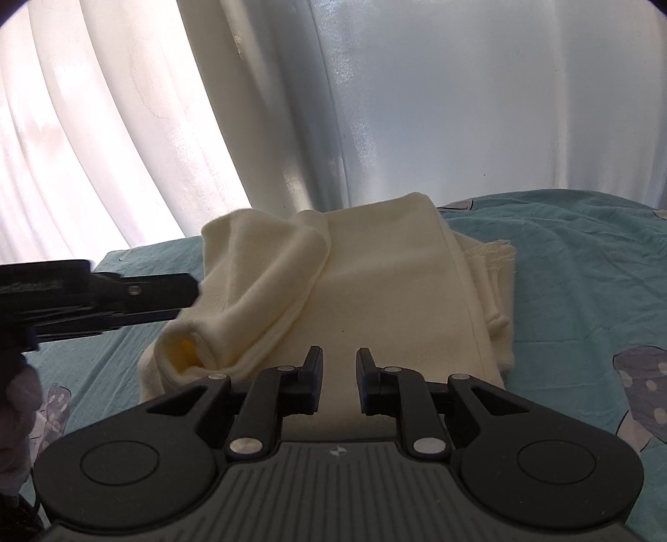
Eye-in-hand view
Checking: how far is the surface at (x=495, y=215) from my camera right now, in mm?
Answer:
I'd estimate 330 millimeters.
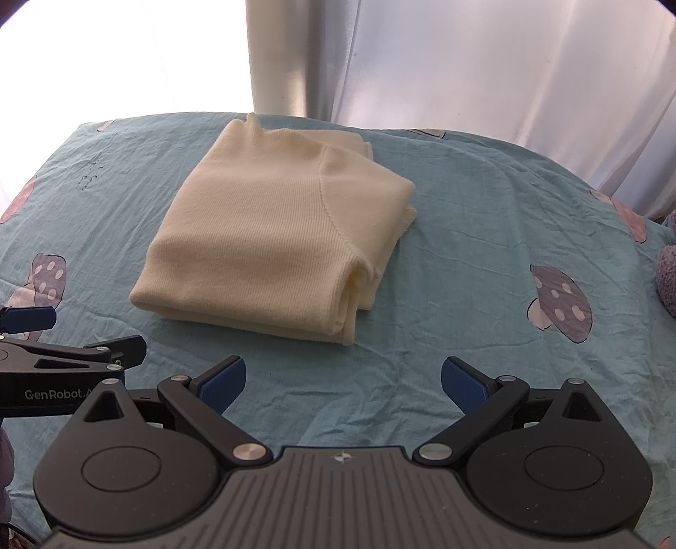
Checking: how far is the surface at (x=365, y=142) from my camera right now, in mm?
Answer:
I'd estimate 399 millimeters.
